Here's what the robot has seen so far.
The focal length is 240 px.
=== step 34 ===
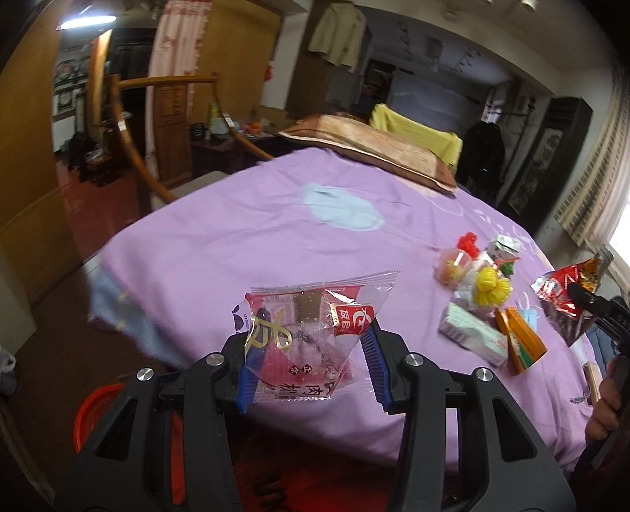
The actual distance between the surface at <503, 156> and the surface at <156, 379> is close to 2.89 m.
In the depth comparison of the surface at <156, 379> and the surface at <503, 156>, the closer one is the surface at <156, 379>.
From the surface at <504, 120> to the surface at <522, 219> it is 1.98 m.
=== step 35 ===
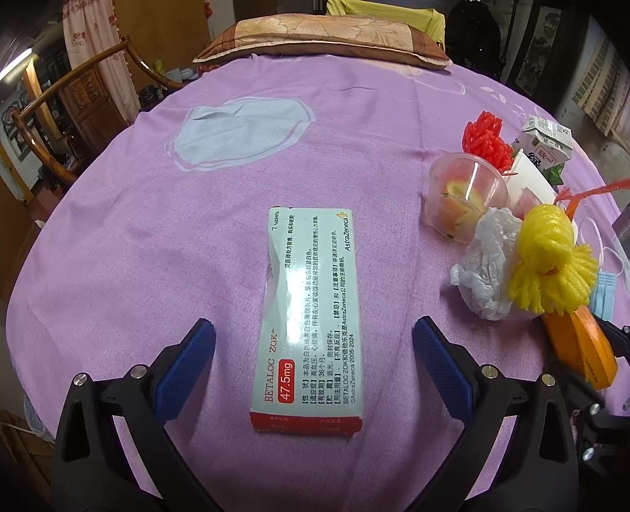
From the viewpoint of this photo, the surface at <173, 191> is 0.16 m away.
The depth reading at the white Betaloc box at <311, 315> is 0.10 m.
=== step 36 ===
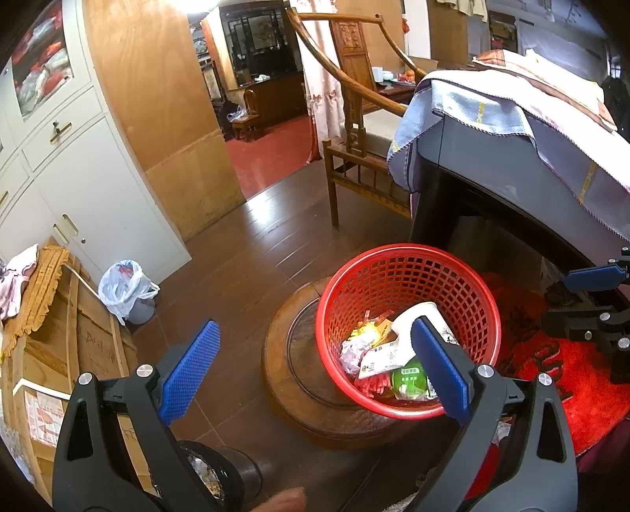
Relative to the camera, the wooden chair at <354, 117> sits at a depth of 0.68 m.
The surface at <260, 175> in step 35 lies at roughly 0.17 m from the camera.
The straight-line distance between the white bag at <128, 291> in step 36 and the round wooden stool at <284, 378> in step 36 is 0.80 m.
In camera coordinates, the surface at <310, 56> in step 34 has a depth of 1.86 m.
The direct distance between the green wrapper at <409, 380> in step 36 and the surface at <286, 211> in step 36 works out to 1.21 m.
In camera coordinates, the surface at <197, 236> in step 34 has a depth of 0.26 m.
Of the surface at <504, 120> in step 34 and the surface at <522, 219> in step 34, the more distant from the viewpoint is the surface at <504, 120> in step 34.
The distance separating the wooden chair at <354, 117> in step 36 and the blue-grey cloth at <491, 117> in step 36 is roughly 0.60 m.
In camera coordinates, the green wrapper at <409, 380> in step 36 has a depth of 0.23 m.
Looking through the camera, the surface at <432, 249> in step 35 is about 0.14 m away.
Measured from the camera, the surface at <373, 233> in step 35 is 0.14 m away.
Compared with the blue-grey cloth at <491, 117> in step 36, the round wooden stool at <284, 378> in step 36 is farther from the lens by 0.21 m.
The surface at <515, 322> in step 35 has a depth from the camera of 0.11 m.
